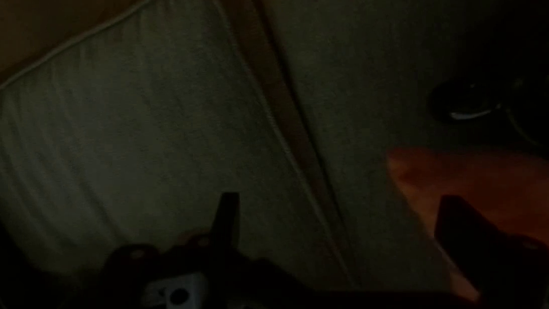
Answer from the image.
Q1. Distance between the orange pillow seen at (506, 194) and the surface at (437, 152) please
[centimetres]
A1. 4.9

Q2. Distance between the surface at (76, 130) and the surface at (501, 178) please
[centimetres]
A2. 40.5

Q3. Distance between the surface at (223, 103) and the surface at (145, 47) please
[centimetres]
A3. 8.9

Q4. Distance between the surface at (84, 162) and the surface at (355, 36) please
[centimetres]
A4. 32.8

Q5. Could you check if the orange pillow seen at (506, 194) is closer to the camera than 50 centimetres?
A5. yes

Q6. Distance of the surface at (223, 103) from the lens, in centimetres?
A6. 33.1

